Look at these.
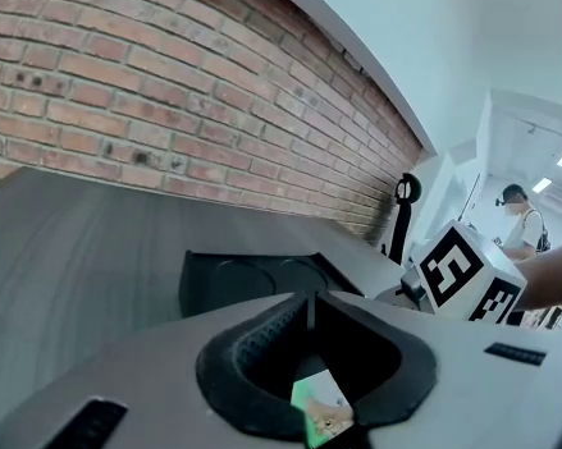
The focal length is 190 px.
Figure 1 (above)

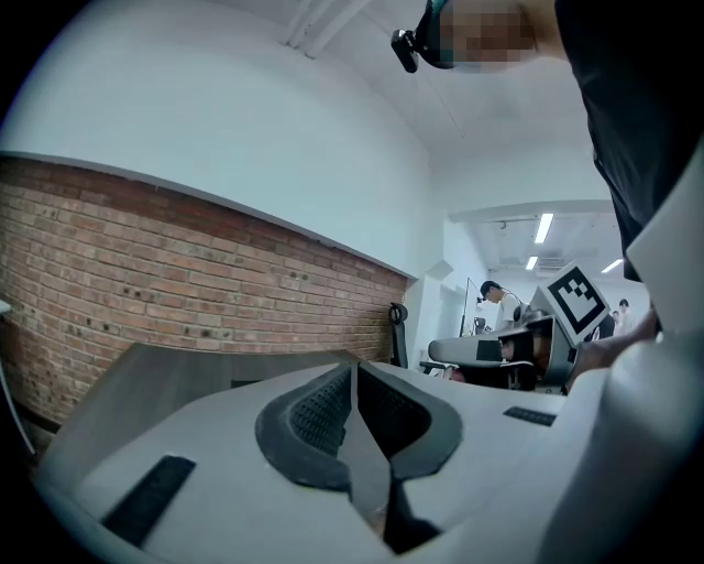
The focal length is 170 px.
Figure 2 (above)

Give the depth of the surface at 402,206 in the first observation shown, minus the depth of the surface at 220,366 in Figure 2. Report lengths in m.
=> 0.371 m
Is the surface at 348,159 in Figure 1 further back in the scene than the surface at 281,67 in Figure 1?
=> yes
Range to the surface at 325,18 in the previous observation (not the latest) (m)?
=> 0.366 m
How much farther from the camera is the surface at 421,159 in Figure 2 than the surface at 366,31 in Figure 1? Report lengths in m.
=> 1.203 m
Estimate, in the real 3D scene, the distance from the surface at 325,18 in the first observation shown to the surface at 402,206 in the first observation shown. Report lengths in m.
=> 0.906 m
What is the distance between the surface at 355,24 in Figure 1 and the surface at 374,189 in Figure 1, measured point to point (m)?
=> 0.857 m
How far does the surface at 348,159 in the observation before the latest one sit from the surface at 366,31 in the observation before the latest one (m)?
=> 0.530 m
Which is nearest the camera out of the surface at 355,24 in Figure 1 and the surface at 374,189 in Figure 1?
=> the surface at 355,24 in Figure 1
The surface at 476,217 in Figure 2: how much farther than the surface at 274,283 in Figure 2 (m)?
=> 0.607 m
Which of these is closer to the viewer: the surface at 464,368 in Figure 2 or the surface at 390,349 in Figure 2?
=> the surface at 464,368 in Figure 2
